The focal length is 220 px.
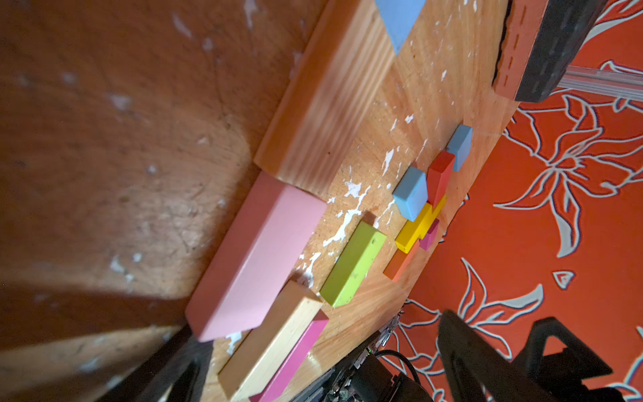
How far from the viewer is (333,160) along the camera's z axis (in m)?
0.09

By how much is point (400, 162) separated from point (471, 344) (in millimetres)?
122

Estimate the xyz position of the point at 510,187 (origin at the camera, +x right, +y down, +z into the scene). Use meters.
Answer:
(0.499, -0.017, 0.605)

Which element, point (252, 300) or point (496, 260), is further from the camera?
point (496, 260)

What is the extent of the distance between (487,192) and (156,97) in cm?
76.0

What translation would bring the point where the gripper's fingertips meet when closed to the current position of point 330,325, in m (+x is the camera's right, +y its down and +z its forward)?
(0.006, 0.072, 0.130)

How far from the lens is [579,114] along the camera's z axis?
567 millimetres

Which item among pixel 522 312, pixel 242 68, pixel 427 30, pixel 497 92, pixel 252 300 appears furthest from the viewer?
pixel 522 312

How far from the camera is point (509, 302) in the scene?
55.6 centimetres

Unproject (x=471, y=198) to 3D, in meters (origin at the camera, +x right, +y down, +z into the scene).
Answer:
(0.419, 0.010, 0.646)

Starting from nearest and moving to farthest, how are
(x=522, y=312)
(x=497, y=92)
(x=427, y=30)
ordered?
(x=427, y=30) < (x=497, y=92) < (x=522, y=312)

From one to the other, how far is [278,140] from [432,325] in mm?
733

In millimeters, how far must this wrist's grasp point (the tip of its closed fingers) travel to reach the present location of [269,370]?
62

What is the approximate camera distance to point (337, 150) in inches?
3.44

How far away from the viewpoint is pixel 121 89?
0.05 m

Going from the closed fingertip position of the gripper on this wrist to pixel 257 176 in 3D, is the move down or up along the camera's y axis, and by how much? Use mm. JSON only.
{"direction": "up", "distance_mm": 57}

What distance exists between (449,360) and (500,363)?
0.074 ft

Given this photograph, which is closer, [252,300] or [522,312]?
[252,300]

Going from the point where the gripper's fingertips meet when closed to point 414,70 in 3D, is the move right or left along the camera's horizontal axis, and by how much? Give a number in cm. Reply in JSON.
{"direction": "right", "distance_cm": 5.1}

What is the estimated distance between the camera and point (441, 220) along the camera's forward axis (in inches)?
18.04

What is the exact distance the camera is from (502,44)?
22.6 centimetres

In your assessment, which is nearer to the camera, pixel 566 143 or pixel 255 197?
pixel 255 197

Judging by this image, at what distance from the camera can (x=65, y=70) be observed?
0.132 feet

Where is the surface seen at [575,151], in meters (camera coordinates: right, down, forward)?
(0.619, -0.098, 0.555)

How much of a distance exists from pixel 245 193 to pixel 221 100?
3.1cm

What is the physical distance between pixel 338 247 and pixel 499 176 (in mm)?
668

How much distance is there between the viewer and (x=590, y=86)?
1.839 feet
